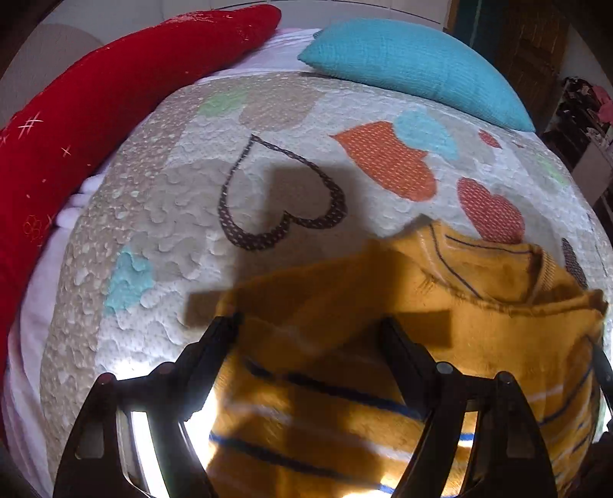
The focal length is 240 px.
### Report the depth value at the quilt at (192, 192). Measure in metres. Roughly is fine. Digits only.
0.18

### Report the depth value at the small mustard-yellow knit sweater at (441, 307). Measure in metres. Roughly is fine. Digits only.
0.11

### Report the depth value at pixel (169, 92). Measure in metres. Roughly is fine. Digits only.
0.28

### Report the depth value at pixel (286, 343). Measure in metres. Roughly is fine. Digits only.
0.10

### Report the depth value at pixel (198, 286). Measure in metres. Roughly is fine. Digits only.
0.14

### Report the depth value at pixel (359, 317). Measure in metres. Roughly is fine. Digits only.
0.11

